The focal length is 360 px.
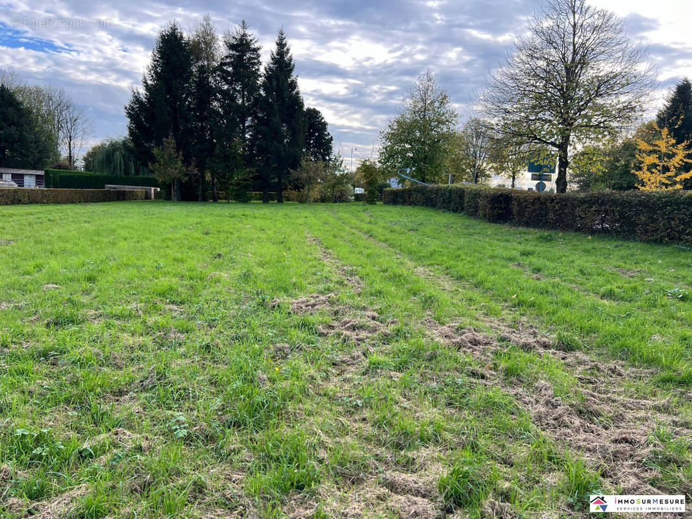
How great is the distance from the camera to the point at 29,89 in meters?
39.2

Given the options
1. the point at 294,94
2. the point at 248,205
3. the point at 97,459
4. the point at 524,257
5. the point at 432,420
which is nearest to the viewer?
the point at 97,459

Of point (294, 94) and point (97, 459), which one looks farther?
point (294, 94)

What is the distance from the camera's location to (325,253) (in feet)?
28.5

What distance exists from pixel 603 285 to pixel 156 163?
100 feet

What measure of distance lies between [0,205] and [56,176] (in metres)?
20.5

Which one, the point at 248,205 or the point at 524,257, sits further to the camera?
the point at 248,205

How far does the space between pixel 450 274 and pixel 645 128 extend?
87.5 ft

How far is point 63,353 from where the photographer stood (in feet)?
10.9

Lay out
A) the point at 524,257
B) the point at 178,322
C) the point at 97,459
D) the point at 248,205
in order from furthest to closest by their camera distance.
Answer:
1. the point at 248,205
2. the point at 524,257
3. the point at 178,322
4. the point at 97,459

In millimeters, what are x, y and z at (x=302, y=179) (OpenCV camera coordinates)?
(-3985, -7291, 33094)

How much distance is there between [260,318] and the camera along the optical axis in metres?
4.31

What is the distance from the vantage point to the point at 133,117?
2905cm

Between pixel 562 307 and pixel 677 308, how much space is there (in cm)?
153

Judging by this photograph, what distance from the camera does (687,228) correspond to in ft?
30.6

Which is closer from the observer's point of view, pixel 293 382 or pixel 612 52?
pixel 293 382

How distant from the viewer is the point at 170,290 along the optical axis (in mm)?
5148

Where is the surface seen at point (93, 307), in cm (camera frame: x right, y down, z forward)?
(-308, 58, 444)

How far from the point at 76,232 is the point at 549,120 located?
17681 millimetres

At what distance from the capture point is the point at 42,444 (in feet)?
7.24

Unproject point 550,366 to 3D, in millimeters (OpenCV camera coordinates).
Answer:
(1866, 979, 3314)

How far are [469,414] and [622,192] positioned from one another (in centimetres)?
1164

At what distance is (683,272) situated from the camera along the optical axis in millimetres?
6766
